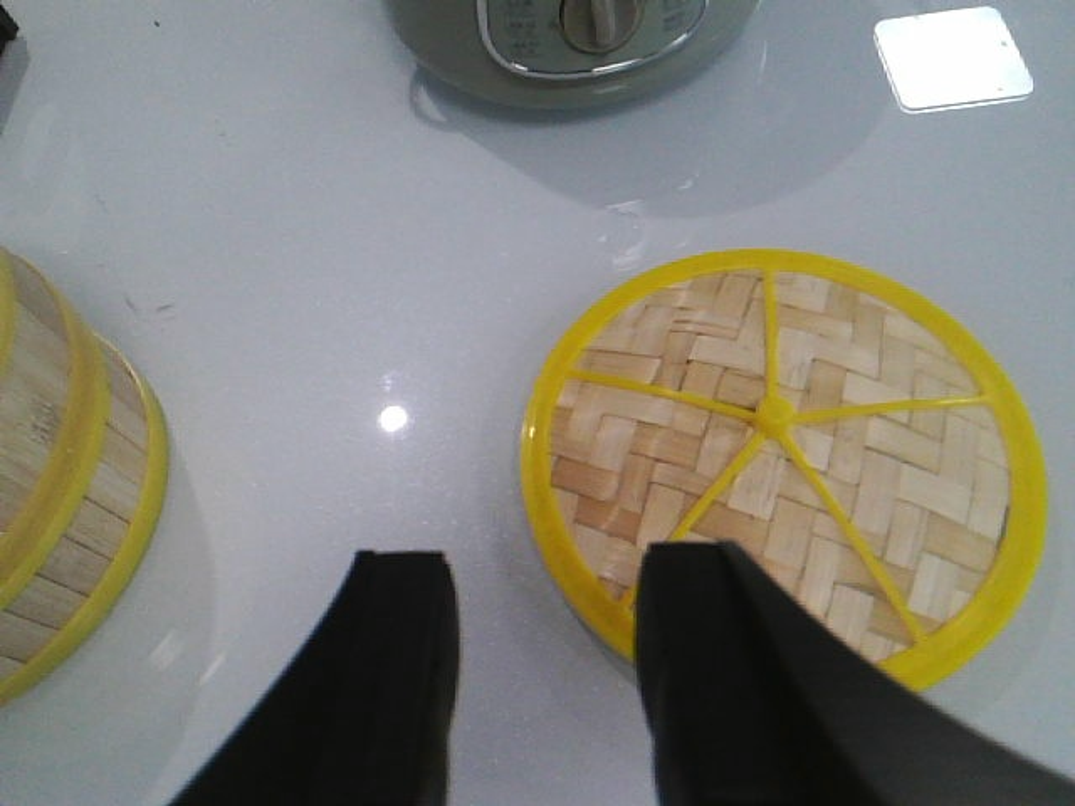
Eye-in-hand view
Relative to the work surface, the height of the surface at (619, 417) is three centimetres.
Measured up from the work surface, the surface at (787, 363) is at four centimetres.
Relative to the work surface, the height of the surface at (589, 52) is seven centimetres.
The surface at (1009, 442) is two centimetres above the work surface.
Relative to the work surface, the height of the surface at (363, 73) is zero centimetres.
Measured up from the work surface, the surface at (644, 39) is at seven centimetres.
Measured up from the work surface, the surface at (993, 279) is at zero centimetres.
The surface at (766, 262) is two centimetres above the work surface.
